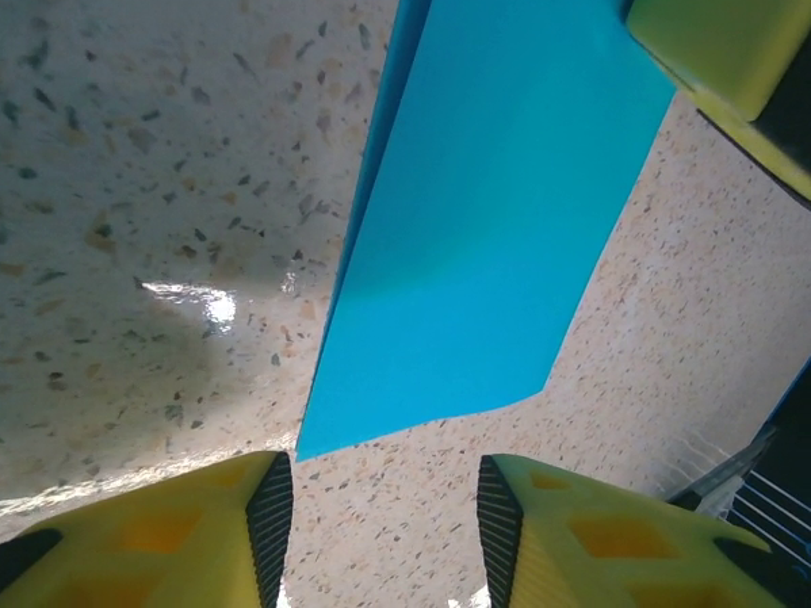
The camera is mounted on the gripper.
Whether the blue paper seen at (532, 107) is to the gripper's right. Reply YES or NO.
YES
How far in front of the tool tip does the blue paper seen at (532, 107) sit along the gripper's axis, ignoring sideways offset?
About 2.0 in.
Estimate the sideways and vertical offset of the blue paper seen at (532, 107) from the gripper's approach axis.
Right 1.2 in, up 2.2 in.
